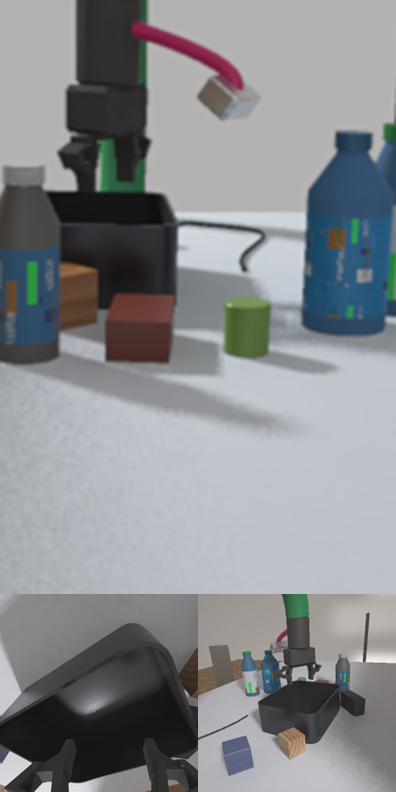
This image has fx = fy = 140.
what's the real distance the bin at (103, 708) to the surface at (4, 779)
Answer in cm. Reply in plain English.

Roughly 38.5 cm.

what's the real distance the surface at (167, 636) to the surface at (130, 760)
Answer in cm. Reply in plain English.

Roughly 17.4 cm.

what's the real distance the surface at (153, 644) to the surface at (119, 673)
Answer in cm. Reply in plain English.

Roughly 9.2 cm.

